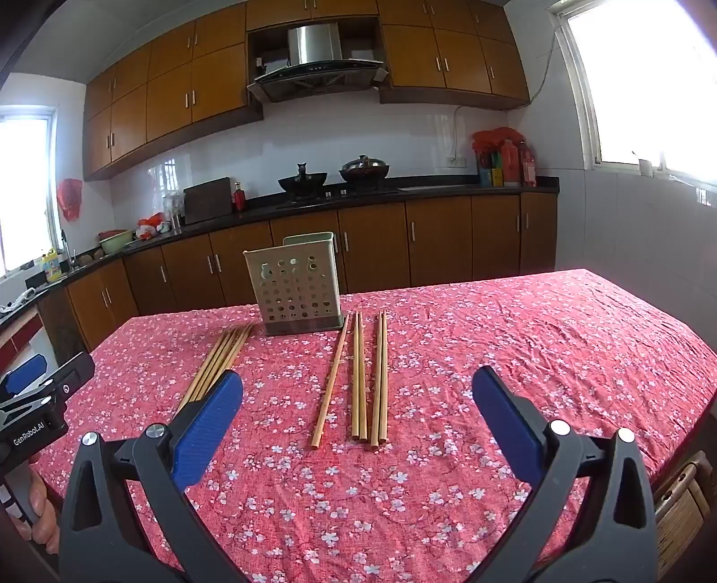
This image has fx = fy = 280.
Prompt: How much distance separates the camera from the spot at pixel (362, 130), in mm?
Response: 1813 mm.

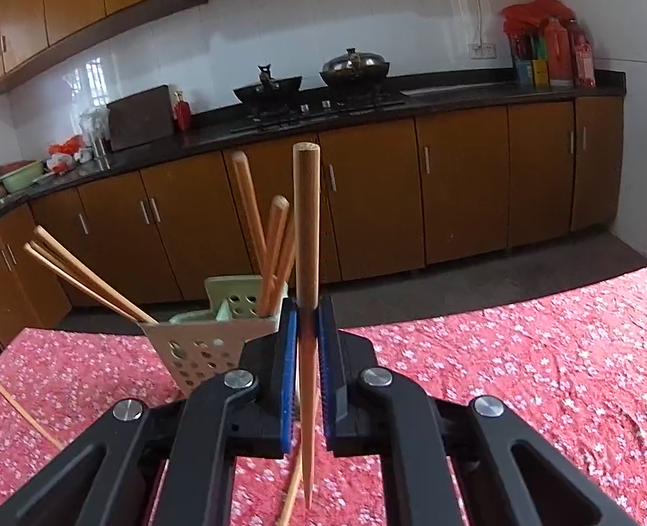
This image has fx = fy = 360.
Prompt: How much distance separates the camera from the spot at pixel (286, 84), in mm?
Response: 1368 mm.

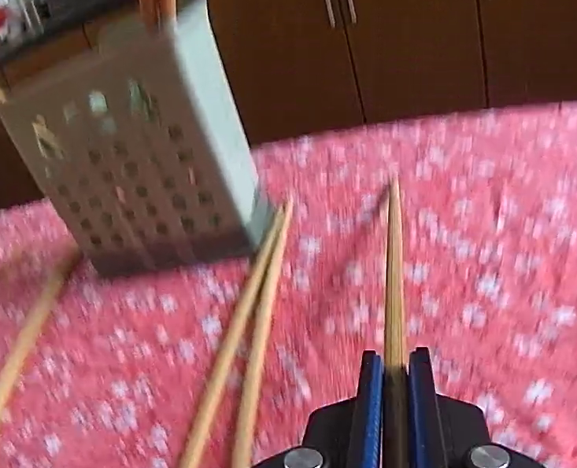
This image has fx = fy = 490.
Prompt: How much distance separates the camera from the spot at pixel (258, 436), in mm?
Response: 195 mm.

